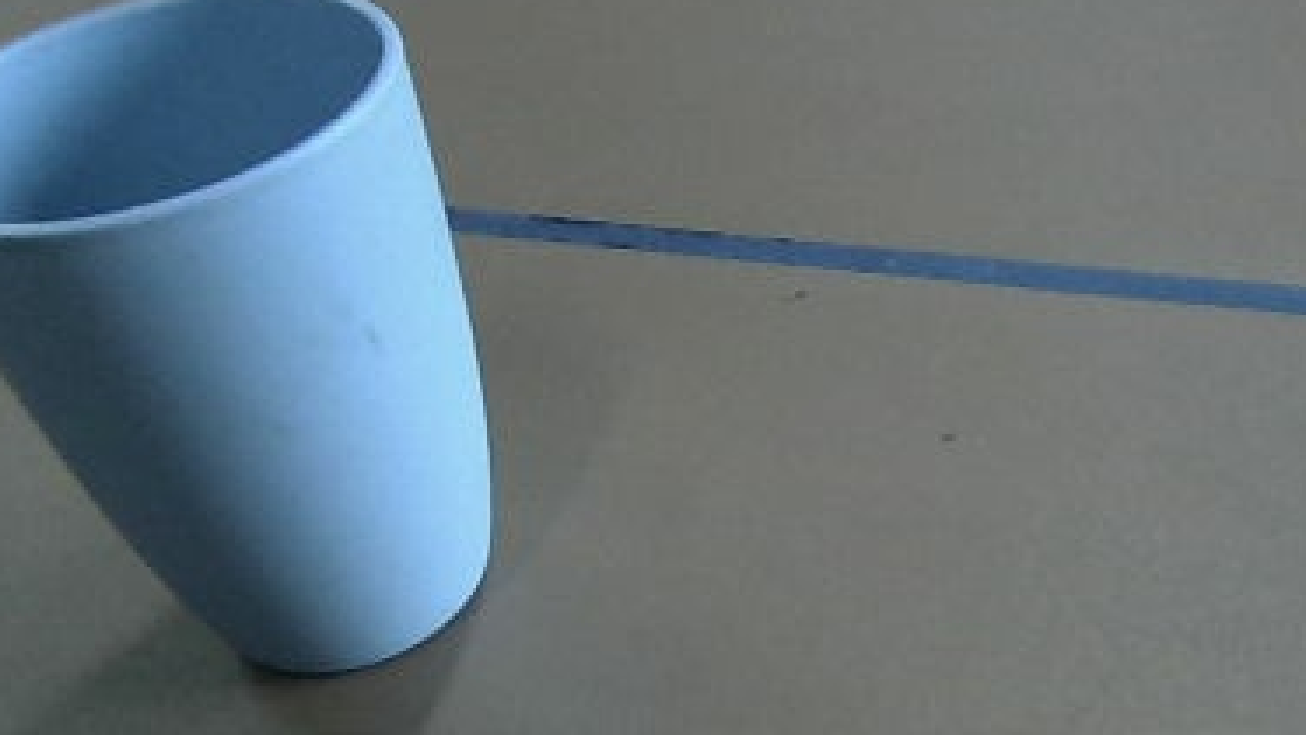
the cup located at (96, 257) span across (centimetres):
7.0
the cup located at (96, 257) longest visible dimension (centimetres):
11.7
